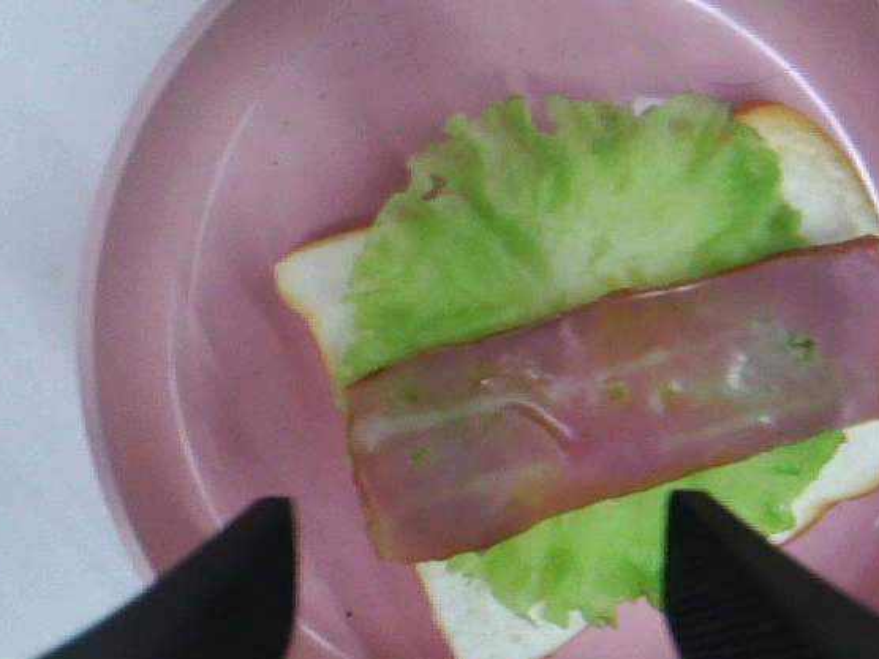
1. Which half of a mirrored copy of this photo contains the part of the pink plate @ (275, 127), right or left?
right
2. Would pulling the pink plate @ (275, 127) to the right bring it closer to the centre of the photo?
yes
